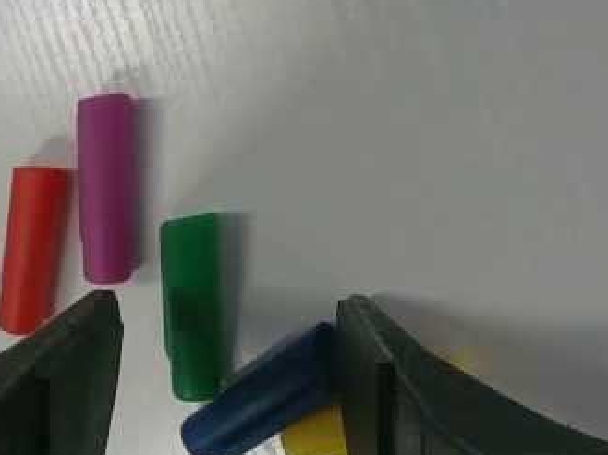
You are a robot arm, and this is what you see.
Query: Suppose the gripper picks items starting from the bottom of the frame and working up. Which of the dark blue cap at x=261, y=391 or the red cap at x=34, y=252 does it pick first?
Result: the dark blue cap
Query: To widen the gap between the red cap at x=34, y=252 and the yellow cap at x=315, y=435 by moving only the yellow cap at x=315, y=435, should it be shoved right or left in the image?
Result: right
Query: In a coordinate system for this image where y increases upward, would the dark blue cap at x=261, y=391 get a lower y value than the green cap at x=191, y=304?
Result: yes
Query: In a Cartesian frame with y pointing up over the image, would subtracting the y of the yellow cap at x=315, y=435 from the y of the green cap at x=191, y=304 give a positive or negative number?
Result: positive
